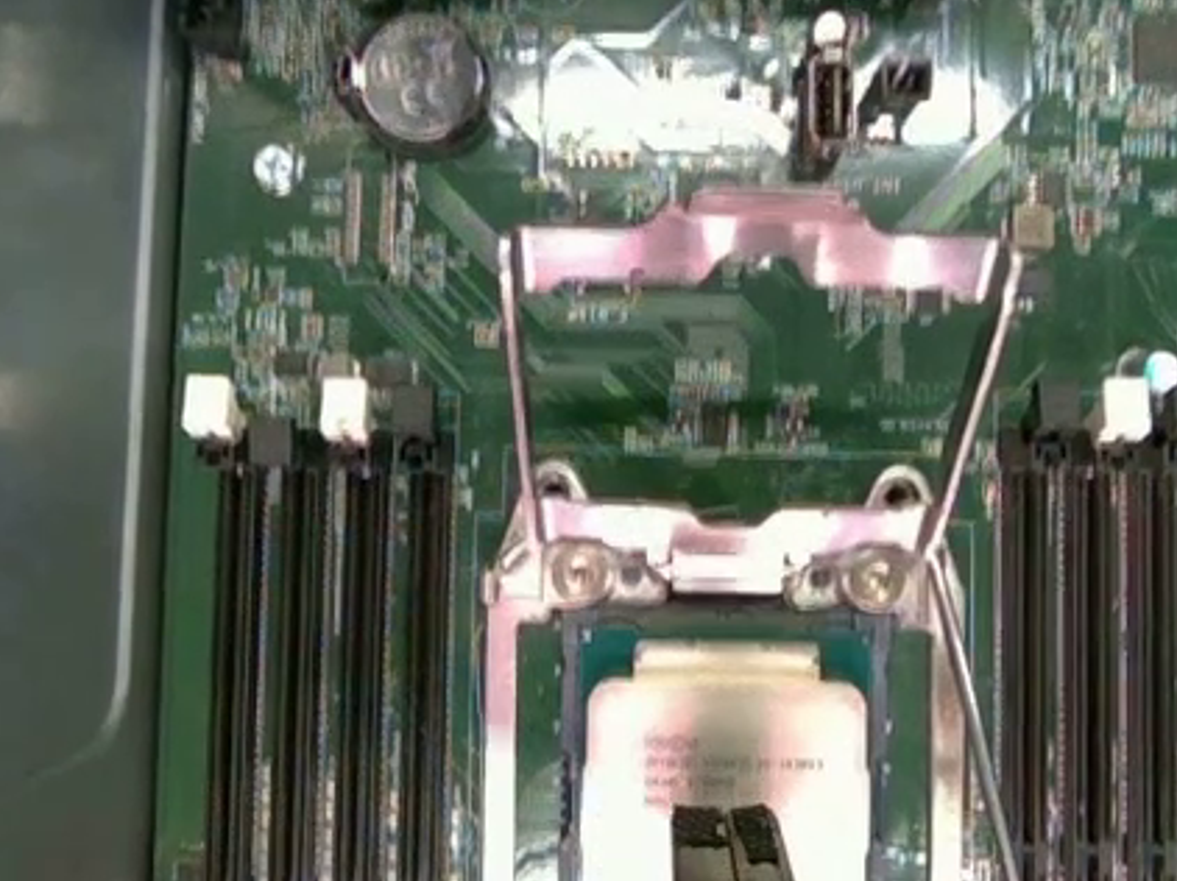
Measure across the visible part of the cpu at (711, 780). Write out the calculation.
Actual size: about 4.3 cm
Edges: (581, 780), (868, 780)
Size in pixels = 868 - 581 = 287 px
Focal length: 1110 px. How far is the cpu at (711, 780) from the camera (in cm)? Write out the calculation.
Distance = focal length * actual size / size in pixels = 1110 * 4.3 / 287 = 16.6 cm
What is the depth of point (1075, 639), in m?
0.171
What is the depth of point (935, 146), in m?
0.180
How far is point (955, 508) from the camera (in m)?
0.175
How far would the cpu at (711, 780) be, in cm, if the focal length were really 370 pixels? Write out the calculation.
Distance = focal length * actual size / size in pixels = 370 * 4.3 / 287 = 5.5 cm
